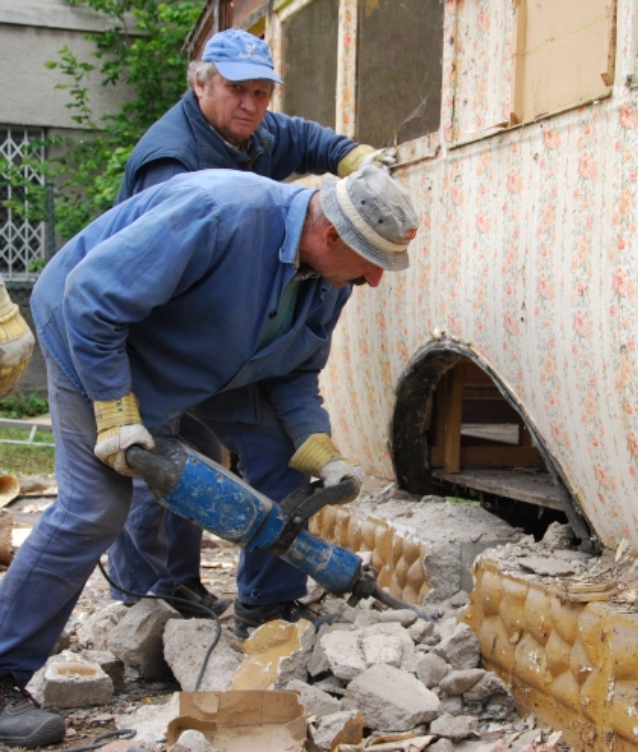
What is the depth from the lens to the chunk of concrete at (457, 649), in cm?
306.4
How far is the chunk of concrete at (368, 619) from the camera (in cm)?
335.9
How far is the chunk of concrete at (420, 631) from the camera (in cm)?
317.6
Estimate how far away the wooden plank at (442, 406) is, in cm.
420.7
